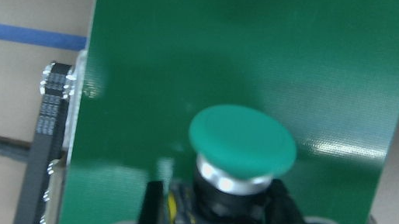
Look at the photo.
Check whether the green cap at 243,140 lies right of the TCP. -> Yes
